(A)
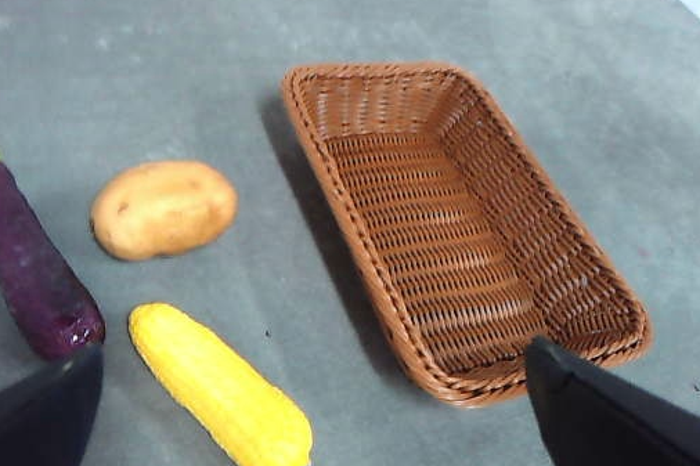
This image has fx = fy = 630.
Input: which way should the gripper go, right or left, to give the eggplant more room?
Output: Right
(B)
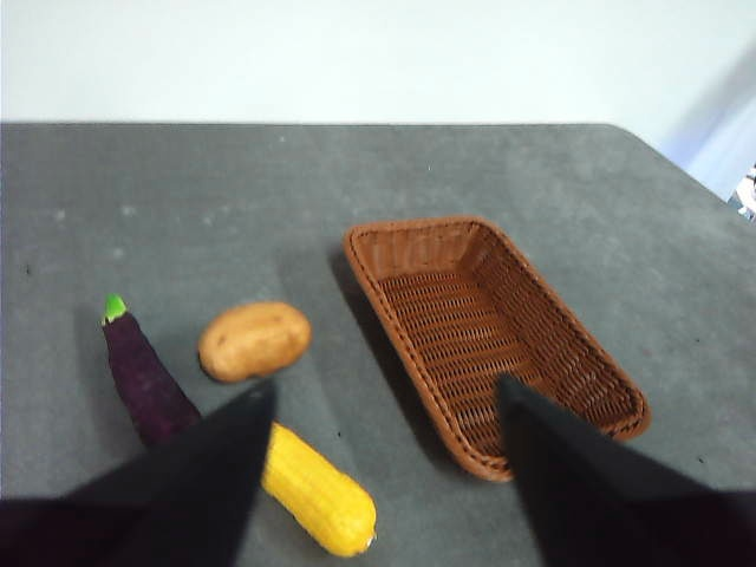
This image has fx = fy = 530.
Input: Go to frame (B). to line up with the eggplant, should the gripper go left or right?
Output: Left
